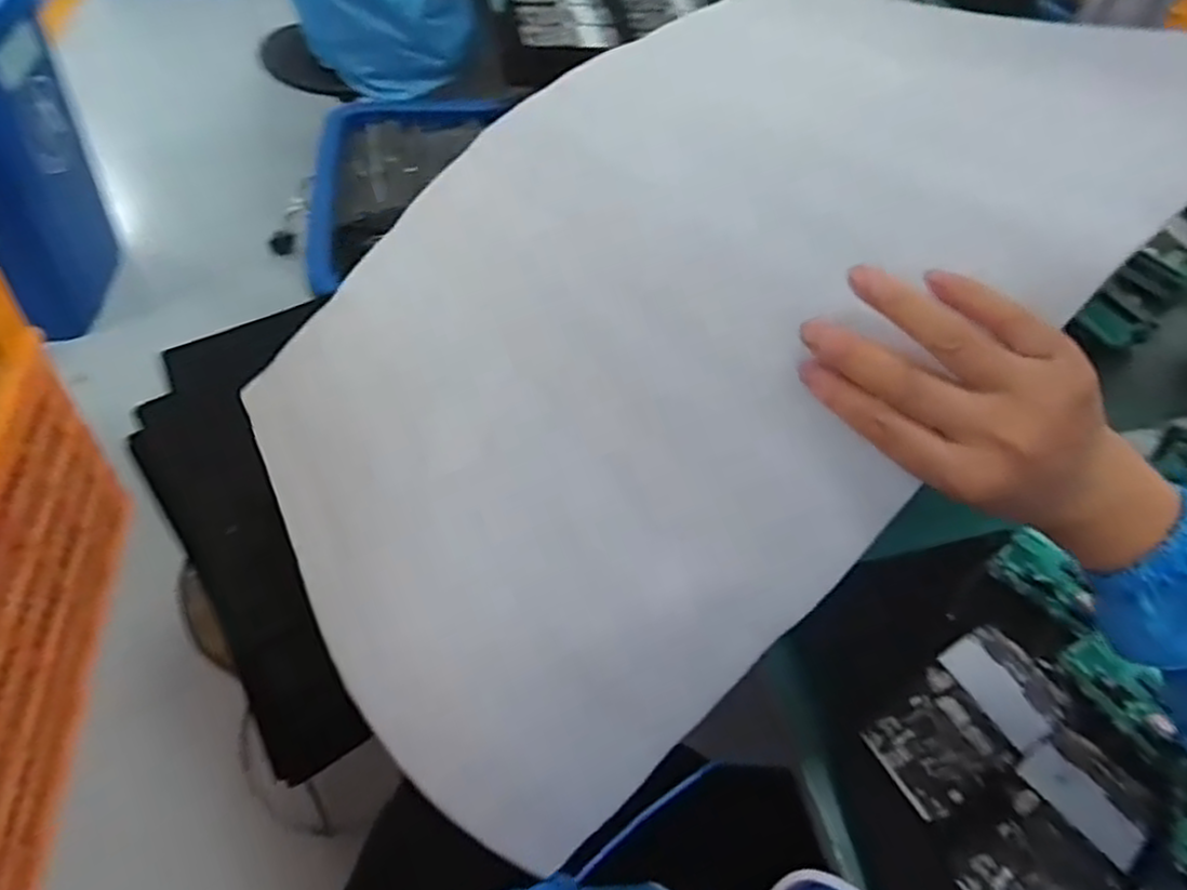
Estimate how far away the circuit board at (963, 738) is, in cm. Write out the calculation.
Endpoints: (897, 788), (1036, 663)
Physical size ≈ 11.7 cm
Size in pixels = √((1036 − 897)² + (788 − 663)²) = 187 px
Focal length ≈ 750 px
Depth = focal length × physical size / size in pixels = 750 × 11.7 / 187 = 46.9 cm
